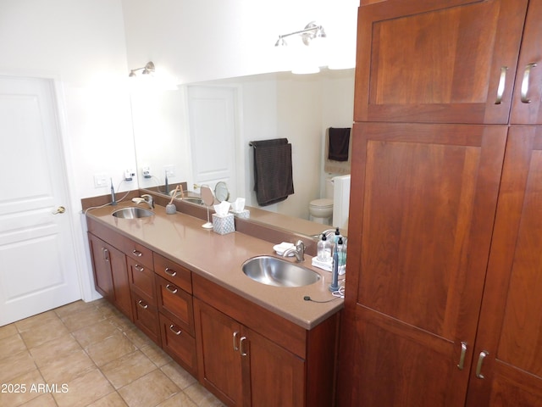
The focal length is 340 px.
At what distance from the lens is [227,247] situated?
217 centimetres

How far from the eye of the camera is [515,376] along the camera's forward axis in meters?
1.07

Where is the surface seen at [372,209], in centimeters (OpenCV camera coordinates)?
(38, 2, 129)

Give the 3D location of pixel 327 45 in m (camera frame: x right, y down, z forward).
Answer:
(0.27, -0.76, 1.66)

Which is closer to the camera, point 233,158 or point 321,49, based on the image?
point 321,49

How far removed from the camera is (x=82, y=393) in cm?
214

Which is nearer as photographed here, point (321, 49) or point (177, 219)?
point (321, 49)

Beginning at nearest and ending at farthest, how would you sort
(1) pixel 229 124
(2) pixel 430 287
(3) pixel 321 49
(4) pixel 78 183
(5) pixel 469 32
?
(5) pixel 469 32 < (2) pixel 430 287 < (3) pixel 321 49 < (1) pixel 229 124 < (4) pixel 78 183

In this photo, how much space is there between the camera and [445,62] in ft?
3.33

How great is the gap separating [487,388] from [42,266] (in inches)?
128

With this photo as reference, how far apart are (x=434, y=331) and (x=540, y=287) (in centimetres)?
37

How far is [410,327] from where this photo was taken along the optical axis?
1263mm

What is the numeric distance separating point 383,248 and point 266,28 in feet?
4.38

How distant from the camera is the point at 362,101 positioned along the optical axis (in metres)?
1.23

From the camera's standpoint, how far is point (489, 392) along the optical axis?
1.13 m

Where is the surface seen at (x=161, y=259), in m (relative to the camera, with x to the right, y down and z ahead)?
(-0.69, 0.35, 2.15)

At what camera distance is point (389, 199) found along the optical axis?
1229 mm

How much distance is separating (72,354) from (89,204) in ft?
4.08

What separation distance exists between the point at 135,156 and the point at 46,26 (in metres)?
1.19

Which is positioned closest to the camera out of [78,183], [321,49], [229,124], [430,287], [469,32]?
[469,32]

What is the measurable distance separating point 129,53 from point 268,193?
1875 millimetres

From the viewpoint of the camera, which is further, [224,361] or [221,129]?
[221,129]

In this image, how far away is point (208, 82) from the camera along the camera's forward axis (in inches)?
96.0
